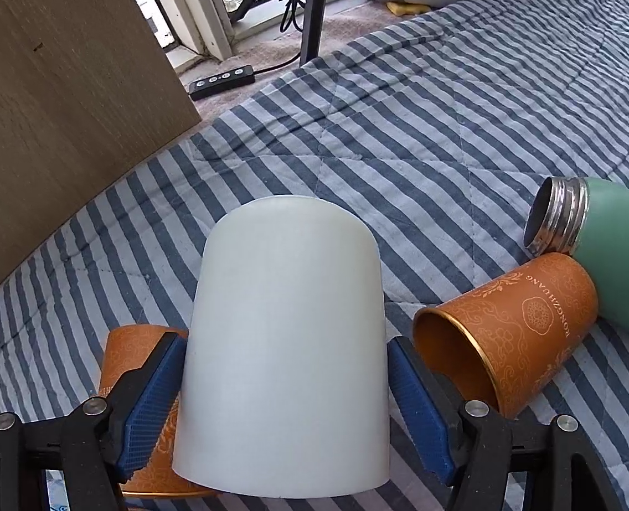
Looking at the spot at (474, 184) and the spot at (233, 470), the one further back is the spot at (474, 184).
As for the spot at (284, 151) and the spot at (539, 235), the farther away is the spot at (284, 151).
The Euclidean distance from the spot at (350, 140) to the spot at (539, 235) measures 14.9 cm.
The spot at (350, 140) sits 24.2 cm from the camera.
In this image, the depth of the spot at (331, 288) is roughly 10.3 cm.
